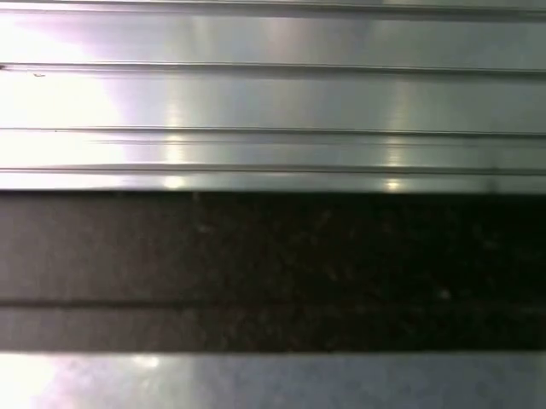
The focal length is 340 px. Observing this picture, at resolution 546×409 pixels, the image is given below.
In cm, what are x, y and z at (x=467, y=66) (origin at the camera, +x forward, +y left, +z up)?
(20.4, -11.9, 8.8)

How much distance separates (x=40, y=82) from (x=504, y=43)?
0.937 feet

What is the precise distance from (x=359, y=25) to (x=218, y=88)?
3.74 inches

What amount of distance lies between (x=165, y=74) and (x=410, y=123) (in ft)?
0.504

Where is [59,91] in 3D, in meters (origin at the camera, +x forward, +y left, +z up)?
(0.205, 0.131, 0.072)

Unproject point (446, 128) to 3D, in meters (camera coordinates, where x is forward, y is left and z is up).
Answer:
(0.205, -0.107, 0.049)

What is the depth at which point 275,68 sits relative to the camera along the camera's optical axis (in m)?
0.206

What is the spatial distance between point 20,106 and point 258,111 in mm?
145

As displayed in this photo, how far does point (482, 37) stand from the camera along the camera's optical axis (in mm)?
205

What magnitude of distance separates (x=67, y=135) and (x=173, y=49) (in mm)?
84

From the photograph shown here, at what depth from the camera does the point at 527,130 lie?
20.5 cm

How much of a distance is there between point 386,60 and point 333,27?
3.8 cm

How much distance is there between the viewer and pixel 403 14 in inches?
8.09

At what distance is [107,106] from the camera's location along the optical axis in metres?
0.205

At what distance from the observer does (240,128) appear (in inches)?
8.15

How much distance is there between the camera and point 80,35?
205 mm

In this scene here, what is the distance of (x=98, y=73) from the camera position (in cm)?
20.5

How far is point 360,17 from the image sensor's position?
20.6cm
